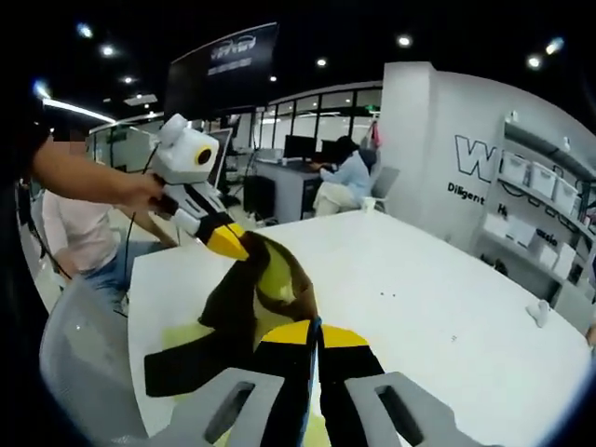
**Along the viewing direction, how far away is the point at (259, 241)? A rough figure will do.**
210 millimetres

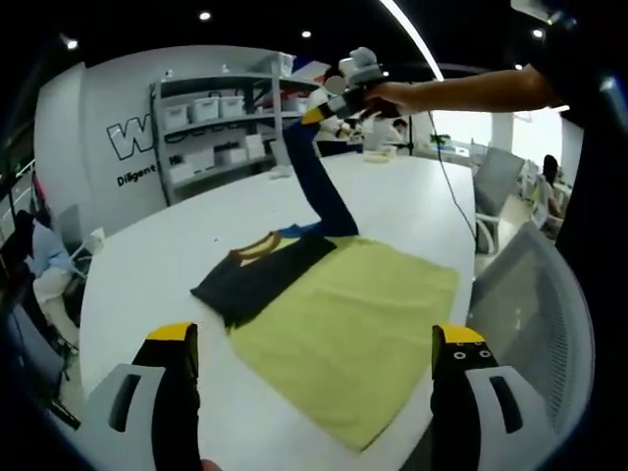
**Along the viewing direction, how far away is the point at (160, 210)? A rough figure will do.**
2008 millimetres

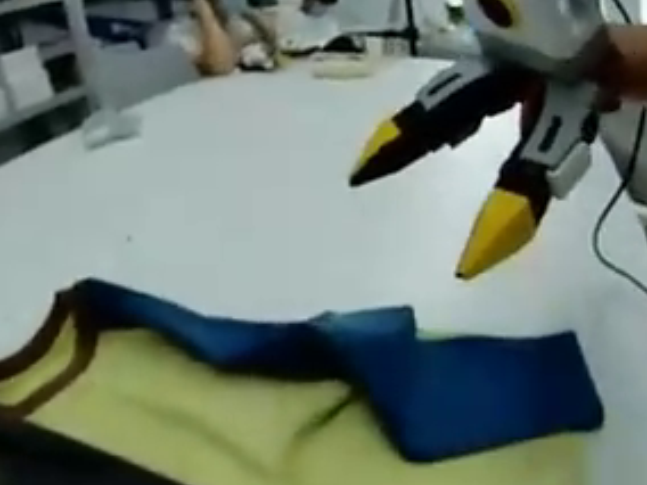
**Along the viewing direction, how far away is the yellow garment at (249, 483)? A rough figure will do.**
240 millimetres

